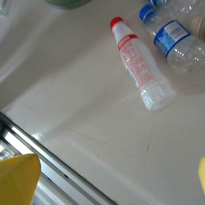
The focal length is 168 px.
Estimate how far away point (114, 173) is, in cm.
32.3
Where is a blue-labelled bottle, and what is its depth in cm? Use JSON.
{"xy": [178, 40], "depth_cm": 26.9}
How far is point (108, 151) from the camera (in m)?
0.333
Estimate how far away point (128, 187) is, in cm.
31.2
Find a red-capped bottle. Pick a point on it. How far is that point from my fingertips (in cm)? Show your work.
Where the fingertips would meet: at (119, 162), depth ≈ 9.4 cm
Red-capped bottle: at (139, 68), depth ≈ 28.2 cm
Ahead = object depth - fingertip depth = 28.2 - 9.4 = 18.8 cm
Right of the fingertips ≈ 3.7 cm
Down from the fingertips ≈ -9.1 cm
Distance = √(ahead² + right² + down²) = √(18.8² + 3.7² + (-9.1)²) = 21.2 cm
